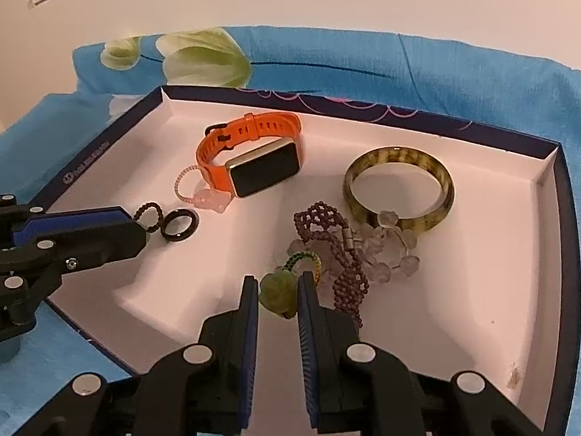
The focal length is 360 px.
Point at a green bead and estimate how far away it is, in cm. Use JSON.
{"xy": [277, 288], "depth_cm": 12.7}
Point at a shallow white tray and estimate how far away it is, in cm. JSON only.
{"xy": [482, 304], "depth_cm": 13.5}
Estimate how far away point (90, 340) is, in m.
0.127
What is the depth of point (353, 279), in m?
0.144
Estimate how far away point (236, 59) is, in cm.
32.1
